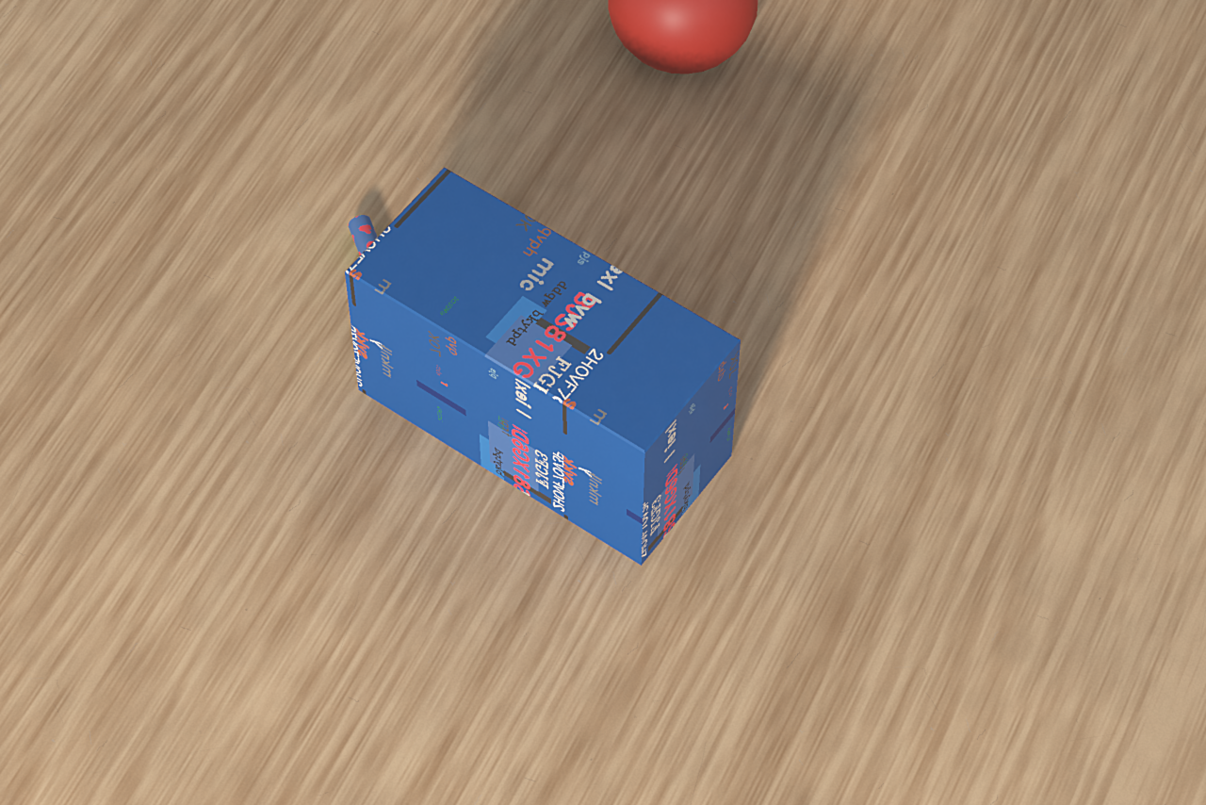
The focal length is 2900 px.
Depth-wise, of the spot at pixel (379, 4) and the box at (544, 363), the nearer is the box at (544, 363).
The spot at pixel (604, 434) sits 114.7 centimetres from the camera.
In this image, the depth of the spot at pixel (559, 341) is roughly 116.6 centimetres.
The camera sees the spot at pixel (814, 514) at a depth of 122.5 centimetres.
From the box at (544, 363) to the spot at pixel (602, 405) it is 3.1 centimetres.
